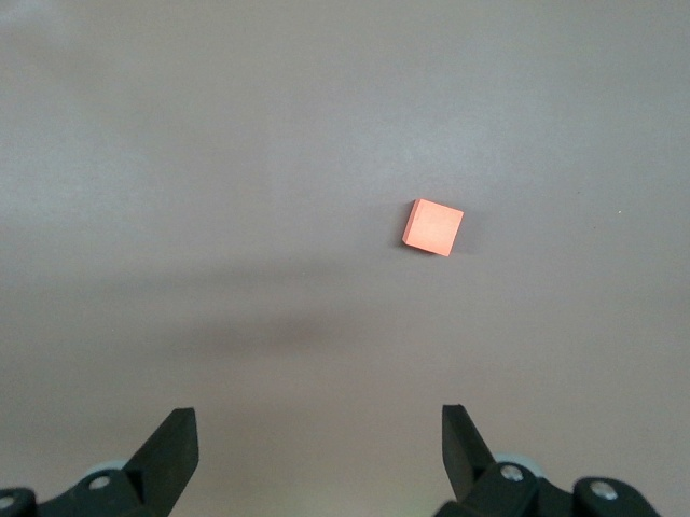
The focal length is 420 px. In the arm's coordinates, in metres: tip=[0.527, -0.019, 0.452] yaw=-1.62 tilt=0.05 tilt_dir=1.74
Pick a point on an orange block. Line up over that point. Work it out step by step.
Orange block: at (432, 223)
Where the gripper would land: (353, 261)
Error right in the picture ≈ 0.108 m
Error up in the picture ≈ 0.056 m
Picture right, in the arm's axes = (cos(yaw), sin(yaw)) = (cos(-1.62), sin(-1.62)) = (-0.049, -0.999)
Picture up, in the arm's axes = (-sin(yaw), cos(yaw)) = (0.999, -0.049)
Move = error right × picture right + error up × picture up = 0.108 × (-0.049, -0.999) + 0.056 × (0.999, -0.049) = (0.051, -0.111) m
Goal = tip + move = (0.527, -0.019) + (0.051, -0.111) = (0.578, -0.130) m
Length of the move = √(0.051² + (-0.111)²) = 0.122 m
Already lined up (within 0.02 m)? 0.122 ≥ 0.02, so no
